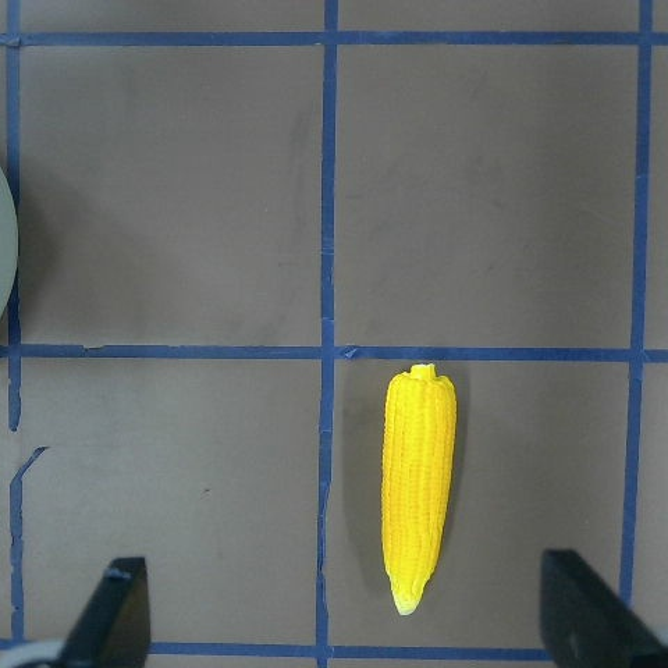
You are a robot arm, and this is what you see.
In the left-right direction, the corn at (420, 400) is displaced from the claw by 76 millimeters to the right.
The approach depth from the fingertips to the corn is about 297 millimeters.
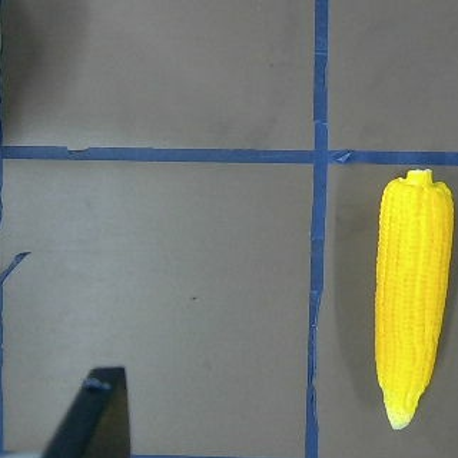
In the left-right direction, the corn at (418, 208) is displaced from the claw by 82 millimeters to the right.
The approach depth from the fingertips to the corn is about 292 millimeters.
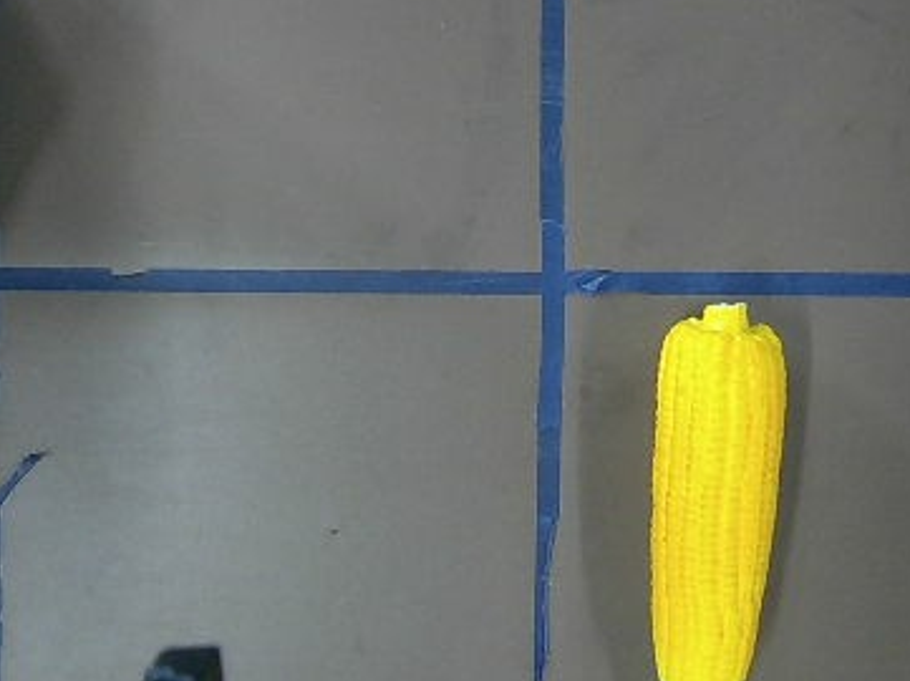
In the left-right direction, the corn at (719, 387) is displaced from the claw by 76 millimeters to the right.
The approach depth from the fingertips to the corn is about 295 millimeters.
